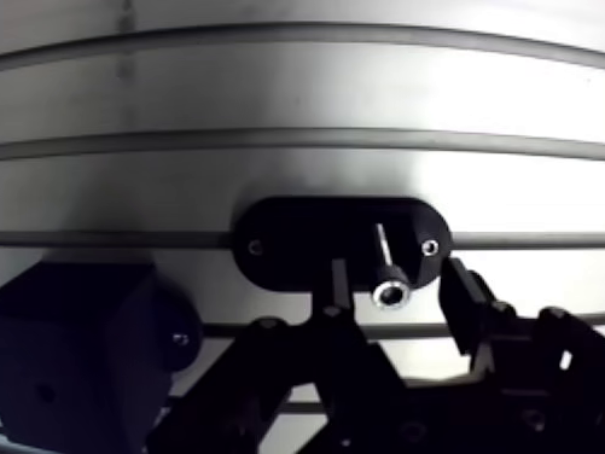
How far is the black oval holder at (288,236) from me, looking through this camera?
21.5 centimeters
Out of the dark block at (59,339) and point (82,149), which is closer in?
the dark block at (59,339)
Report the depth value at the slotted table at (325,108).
20.8 centimeters
